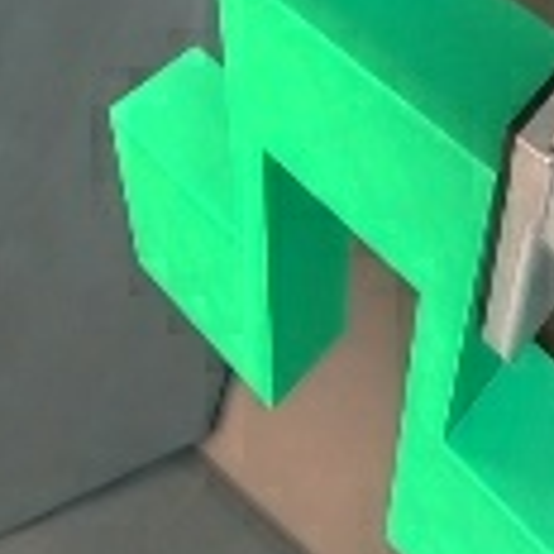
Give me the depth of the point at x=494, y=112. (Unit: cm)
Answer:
Depth: 11.7 centimetres.
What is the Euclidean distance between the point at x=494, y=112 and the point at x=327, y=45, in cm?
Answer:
roughly 3.0 centimetres
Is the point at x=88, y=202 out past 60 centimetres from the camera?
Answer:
Nope.
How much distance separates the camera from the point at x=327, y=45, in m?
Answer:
The point at x=327, y=45 sits about 0.129 metres away.
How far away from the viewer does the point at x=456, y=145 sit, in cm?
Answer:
Approximately 11.4 centimetres.
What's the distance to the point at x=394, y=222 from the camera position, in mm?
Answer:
I'd estimate 132 millimetres.
